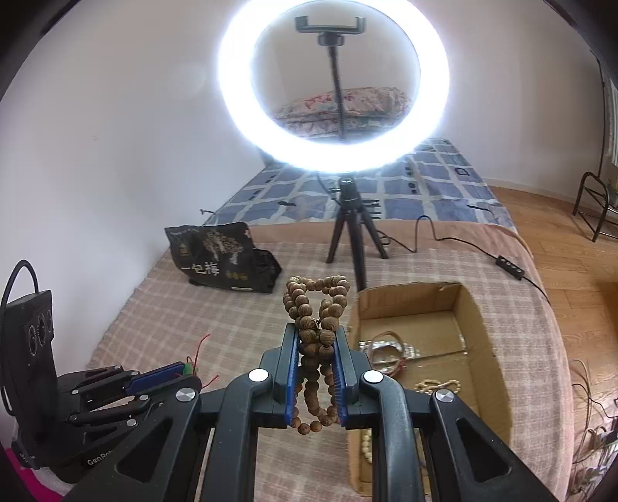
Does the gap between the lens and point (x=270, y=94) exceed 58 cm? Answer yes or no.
yes
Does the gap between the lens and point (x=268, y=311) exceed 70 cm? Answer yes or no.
no
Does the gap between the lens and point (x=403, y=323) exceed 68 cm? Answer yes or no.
no
